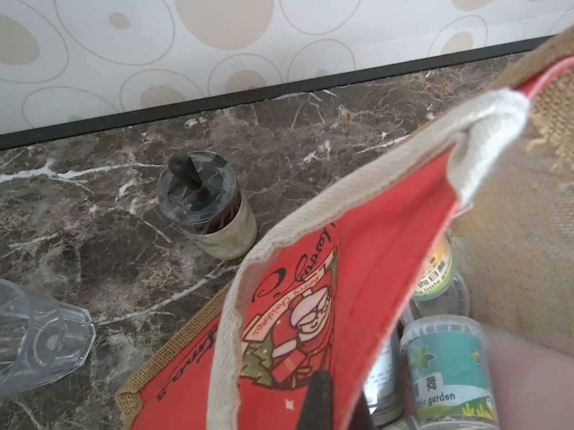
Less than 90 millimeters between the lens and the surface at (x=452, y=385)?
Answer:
no
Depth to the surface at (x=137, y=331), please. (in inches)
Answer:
13.3
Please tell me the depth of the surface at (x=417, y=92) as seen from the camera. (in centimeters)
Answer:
41.6
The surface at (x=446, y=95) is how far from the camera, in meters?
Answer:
0.411
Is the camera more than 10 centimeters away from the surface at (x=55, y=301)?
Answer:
yes
